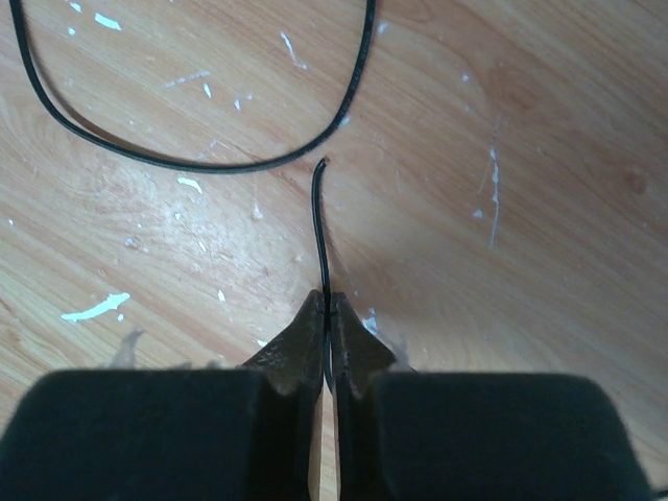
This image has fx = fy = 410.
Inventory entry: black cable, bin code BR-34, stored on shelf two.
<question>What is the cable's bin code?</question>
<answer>The cable's bin code is BR-34.</answer>
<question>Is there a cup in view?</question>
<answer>No, there is no cup in view.</answer>
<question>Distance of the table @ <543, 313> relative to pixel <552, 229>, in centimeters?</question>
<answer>3.2 cm.</answer>
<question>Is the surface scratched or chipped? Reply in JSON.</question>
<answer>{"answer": "yes"}</answer>
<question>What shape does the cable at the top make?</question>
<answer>A U-shaped curve</answer>
